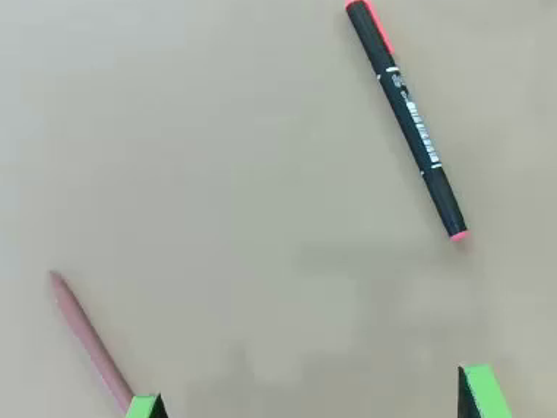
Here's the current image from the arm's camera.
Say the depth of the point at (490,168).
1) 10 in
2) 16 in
1
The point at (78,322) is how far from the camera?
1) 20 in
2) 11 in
2
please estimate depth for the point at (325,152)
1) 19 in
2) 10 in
2
